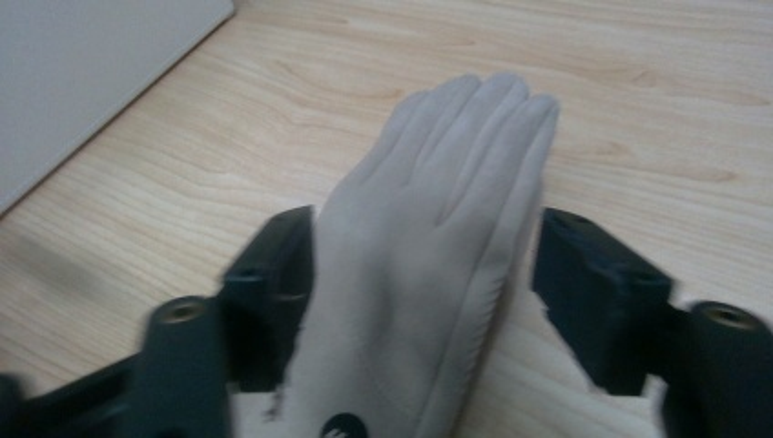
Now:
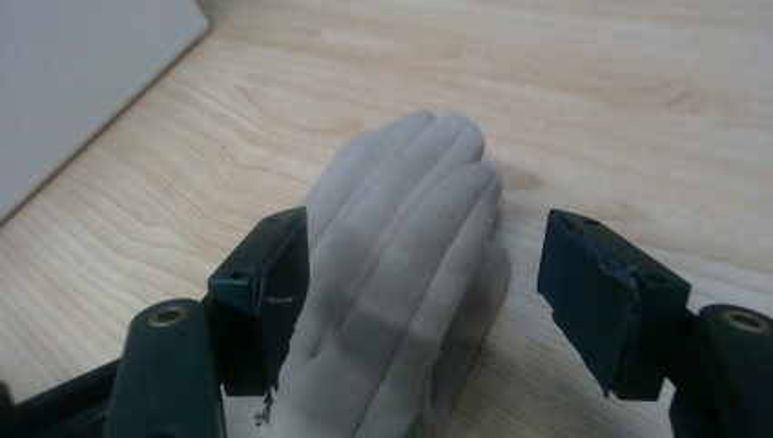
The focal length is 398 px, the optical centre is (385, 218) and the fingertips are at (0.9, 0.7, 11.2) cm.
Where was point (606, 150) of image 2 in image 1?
[596, 110]
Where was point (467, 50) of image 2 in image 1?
[479, 39]
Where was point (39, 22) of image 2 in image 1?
out of view
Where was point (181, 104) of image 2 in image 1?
[220, 75]
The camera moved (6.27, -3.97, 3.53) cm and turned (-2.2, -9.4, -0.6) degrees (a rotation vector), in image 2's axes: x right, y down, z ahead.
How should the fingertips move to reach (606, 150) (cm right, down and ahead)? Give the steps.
Same point in image 1: (596, 110)
Lens distortion: small
With the camera's turn undone = (596, 110) rotated by (2.2, 9.4, 0.6) degrees = (693, 83)
Shift in x = 693 - 606 = 87 px
Pixels from centre = 693 - 385 = 308 px
Depth = (focal length * move right - pixels from centre * move ahead) / shift = (398 * 6.27 - 308 * 3.53) / 87 = (2495.46 - 1087.24) / 87 = 1408.22 / 87 = 16.2 cm
Right of the camera = (x - centre x) * depth / focal length = (606 - 385) * 16.2 / 398 = 9.0 cm
Down from the camera = (y - centre y) * depth / focal length = (150 - 218) * 16.2 / 398 = -2.8 cm
Offset = (right, down, depth) - fingertips = (9.0, -2.8, 16.2) - (0.9, 0.7, 11.2) = (8.1, -3.5, 5.0) cm
Between the fingers? no
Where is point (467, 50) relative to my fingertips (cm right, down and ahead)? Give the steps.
Same point in image 1: (479, 39)
Lens distortion: small
With the camera's turn undone = (479, 39) rotated by (2.2, 9.4, 0.6) degrees = (556, 11)
Shift in x = 556 - 467 = 89 px
Pixels from centre = 556 - 385 = 171 px
Depth = (focal length * move right - pixels from centre * move ahead) / shift = (398 * 6.27 - 171 * 3.53) / 89 = (2495.46 - 603.63) / 89 = 1891.83 / 89 = 21.3 cm
Right of the camera = (x - centre x) * depth / focal length = (467 - 385) * 21.3 / 398 = 4.4 cm
Down from the camera = (y - centre y) * depth / focal length = (50 - 218) * 21.3 / 398 = -9.0 cm
Offset = (right, down, depth) - fingertips = (4.4, -9.0, 21.3) - (0.9, 0.7, 11.2) = (3.5, -9.7, 10.1) cm
Between the fingers? no
